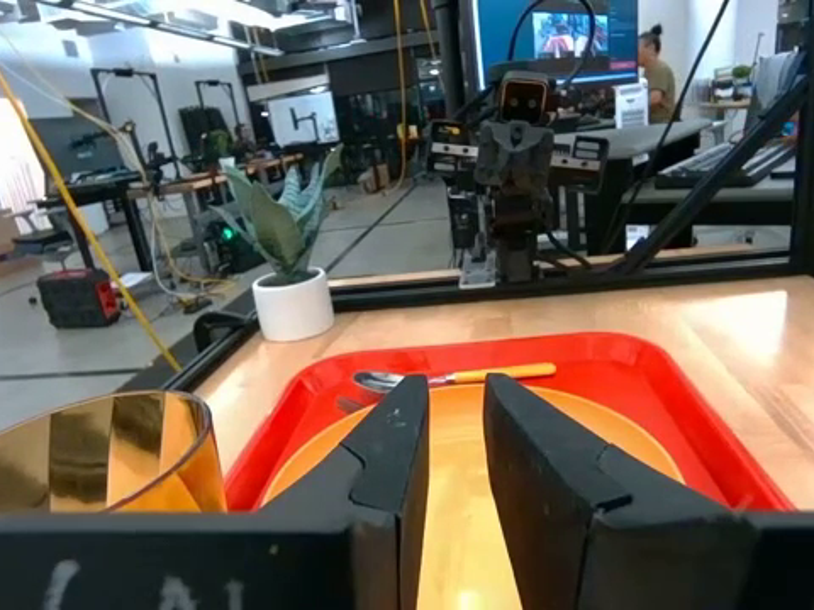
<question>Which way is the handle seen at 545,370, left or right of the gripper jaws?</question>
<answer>Right.</answer>
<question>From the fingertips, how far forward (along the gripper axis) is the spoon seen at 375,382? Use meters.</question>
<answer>0.38 m.</answer>
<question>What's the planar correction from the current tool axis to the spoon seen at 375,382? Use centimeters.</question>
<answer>5 cm left; 19 cm down.</answer>
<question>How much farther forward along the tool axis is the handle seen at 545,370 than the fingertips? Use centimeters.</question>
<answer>38 cm.</answer>
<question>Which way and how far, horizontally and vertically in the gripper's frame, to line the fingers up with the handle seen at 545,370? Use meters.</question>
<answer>0.12 m right; 0.18 m down.</answer>
